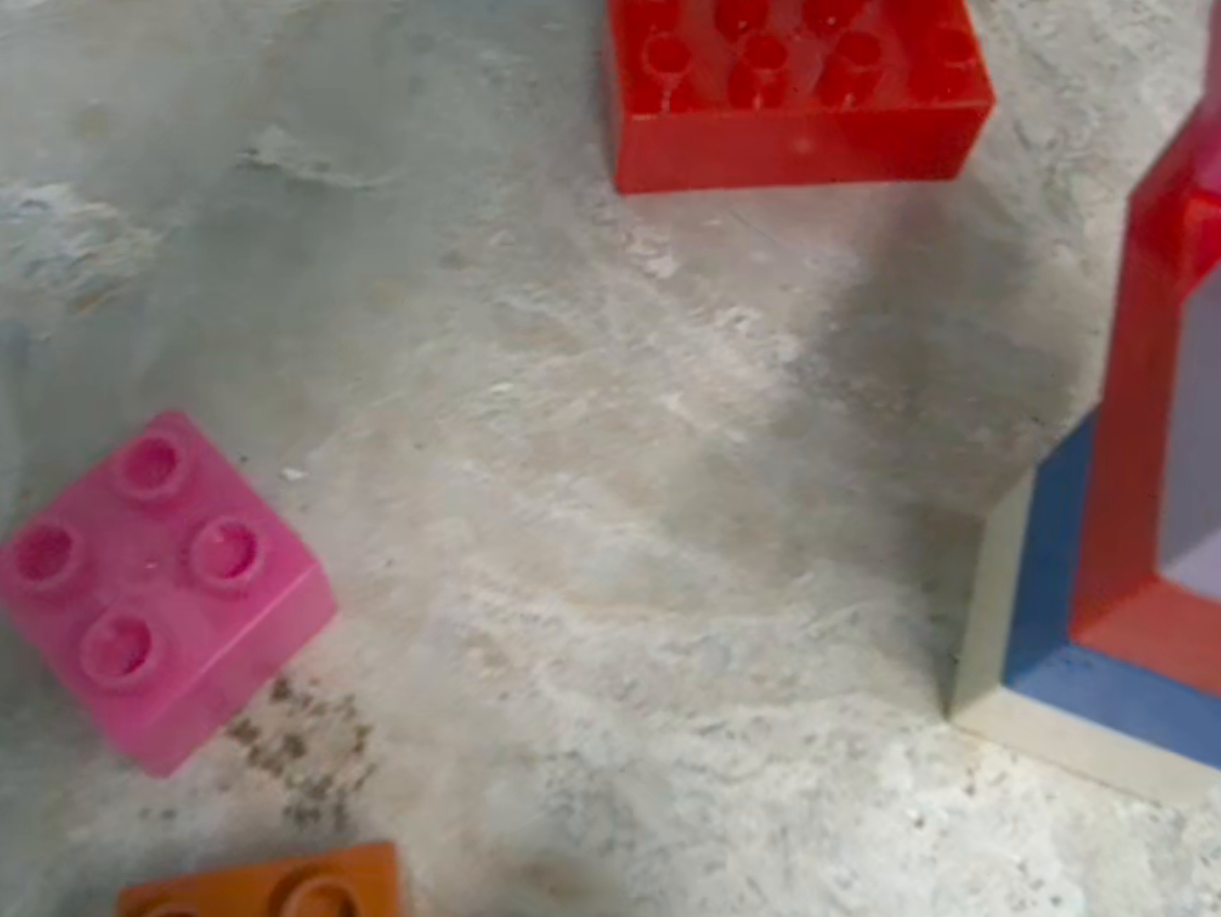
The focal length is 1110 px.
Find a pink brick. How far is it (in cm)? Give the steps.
Location: (163, 586)
Edge pixels: (74, 483), (251, 696)
Span in the image = √((251 − 74)² + (696 − 483)²) = 277 px
True span ≈ 3.4 cm
Depth = focal length × true span ÷ span in the image = 1110 × 3.4 ÷ 277 = 13.6 cm
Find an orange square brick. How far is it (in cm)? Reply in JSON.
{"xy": [306, 916], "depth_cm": 12.1}
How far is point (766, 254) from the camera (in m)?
0.19
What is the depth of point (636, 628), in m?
0.16
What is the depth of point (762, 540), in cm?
16.6
